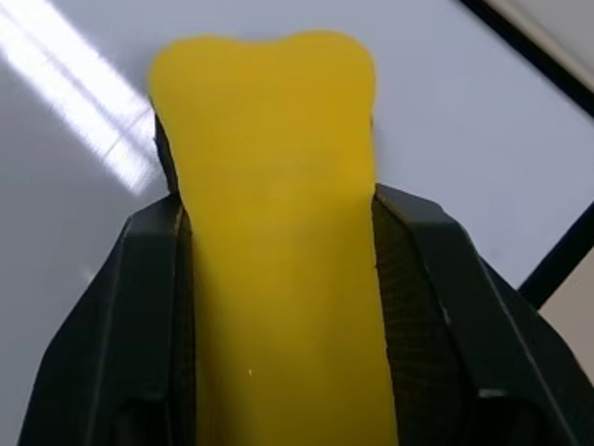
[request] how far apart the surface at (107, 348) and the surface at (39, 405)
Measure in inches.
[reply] 0.3 in
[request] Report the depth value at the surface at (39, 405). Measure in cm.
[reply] 6.2 cm
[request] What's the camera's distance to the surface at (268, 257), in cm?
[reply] 9.4 cm
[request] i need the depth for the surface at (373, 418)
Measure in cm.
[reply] 9.2 cm
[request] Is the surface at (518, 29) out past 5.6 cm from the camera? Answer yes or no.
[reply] Yes
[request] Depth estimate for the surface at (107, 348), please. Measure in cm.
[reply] 6.6 cm
